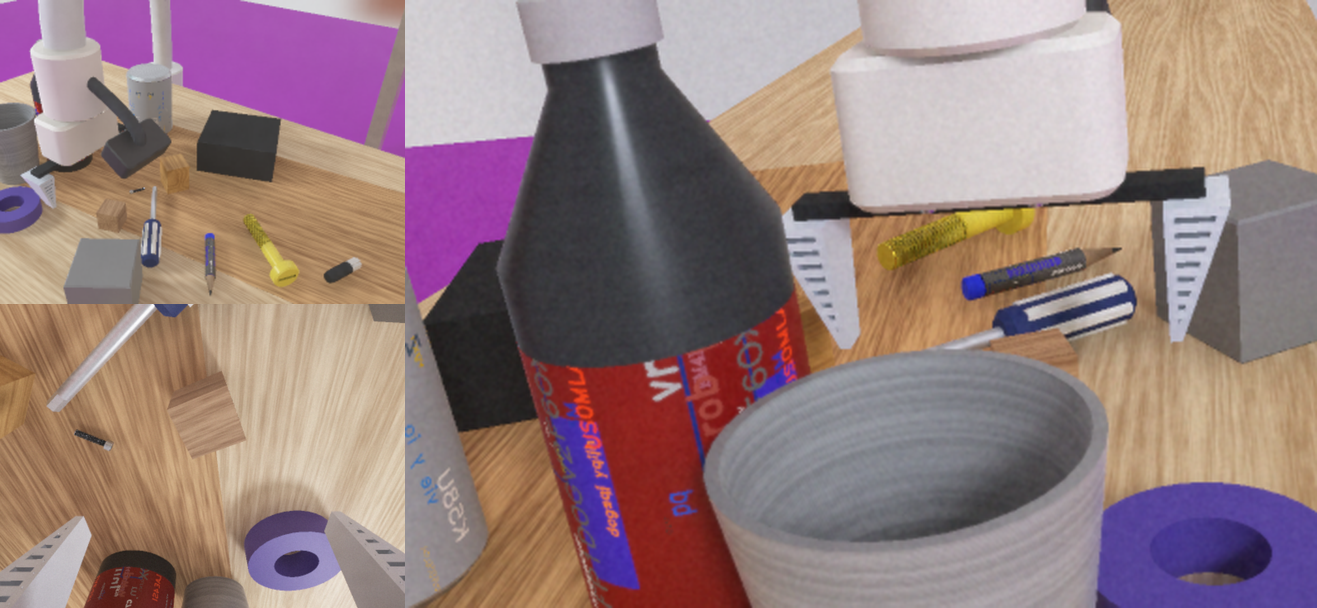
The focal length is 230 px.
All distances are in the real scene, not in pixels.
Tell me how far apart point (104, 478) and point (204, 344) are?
0.105 m

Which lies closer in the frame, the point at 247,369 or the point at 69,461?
the point at 247,369

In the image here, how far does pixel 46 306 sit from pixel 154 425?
2.85 inches

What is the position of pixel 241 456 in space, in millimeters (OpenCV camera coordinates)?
(24, 0, 146)

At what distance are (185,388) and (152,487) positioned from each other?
0.073 meters

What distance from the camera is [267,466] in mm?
150

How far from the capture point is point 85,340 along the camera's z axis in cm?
11.1

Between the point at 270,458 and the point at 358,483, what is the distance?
0.065 m

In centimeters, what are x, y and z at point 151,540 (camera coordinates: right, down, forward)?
(-4.1, 6.7, 18.7)

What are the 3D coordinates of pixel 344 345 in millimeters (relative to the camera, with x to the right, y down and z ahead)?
(68, -53, 113)

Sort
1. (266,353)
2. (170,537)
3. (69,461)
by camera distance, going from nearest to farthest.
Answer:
1. (266,353)
2. (69,461)
3. (170,537)

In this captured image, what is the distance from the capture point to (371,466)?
15.0cm

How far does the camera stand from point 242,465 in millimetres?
149

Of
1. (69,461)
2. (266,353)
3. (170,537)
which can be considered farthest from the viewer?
(170,537)

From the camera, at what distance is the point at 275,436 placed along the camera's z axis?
13.8 centimetres

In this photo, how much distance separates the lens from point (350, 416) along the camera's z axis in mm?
132

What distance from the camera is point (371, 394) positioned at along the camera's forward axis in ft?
0.412

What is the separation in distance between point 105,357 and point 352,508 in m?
0.183

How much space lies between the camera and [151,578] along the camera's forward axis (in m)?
0.178

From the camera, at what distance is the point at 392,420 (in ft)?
0.438

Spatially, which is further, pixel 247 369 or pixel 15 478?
pixel 15 478

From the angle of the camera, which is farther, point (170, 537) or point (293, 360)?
point (170, 537)

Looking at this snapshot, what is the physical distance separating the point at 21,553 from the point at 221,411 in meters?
0.213
